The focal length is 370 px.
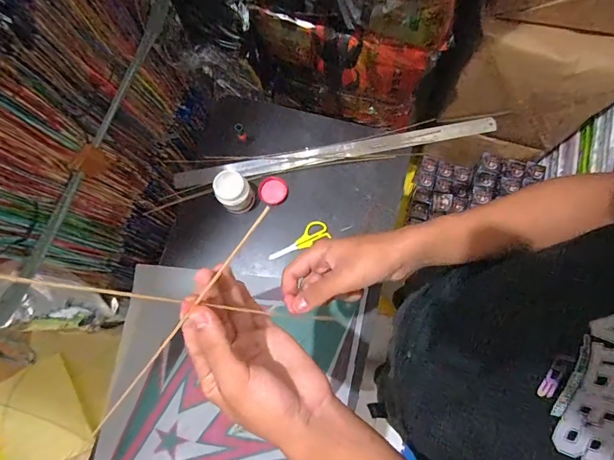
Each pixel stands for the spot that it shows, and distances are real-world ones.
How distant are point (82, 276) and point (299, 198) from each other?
0.390 m

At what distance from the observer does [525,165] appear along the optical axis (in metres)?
1.142

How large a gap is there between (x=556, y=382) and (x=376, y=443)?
0.496 feet

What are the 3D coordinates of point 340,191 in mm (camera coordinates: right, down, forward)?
(65, -72, 689)

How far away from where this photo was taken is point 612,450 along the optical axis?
0.169 meters

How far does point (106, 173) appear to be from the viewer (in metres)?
0.653

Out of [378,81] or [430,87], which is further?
[430,87]

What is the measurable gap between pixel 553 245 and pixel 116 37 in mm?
669

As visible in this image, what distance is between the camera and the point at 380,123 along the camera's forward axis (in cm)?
102.4

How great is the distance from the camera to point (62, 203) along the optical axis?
1.919 ft

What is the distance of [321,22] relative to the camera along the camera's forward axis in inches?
29.01

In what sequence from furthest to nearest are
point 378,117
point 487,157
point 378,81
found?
point 487,157, point 378,117, point 378,81

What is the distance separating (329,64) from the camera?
835 millimetres

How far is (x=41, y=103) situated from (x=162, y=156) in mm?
285

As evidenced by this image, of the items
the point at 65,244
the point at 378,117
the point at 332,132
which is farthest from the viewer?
the point at 378,117

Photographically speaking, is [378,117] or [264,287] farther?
[378,117]

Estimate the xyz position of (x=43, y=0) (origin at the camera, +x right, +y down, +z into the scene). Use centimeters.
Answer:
(-31.1, -27.2, 45.7)

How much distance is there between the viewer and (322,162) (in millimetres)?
701

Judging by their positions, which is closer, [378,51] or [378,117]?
[378,51]

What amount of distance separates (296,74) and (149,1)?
37.4 centimetres

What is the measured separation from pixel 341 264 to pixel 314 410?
13.4cm

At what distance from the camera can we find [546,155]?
1.108 meters

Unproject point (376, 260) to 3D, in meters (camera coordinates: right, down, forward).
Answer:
(0.069, 0.030, 0.359)
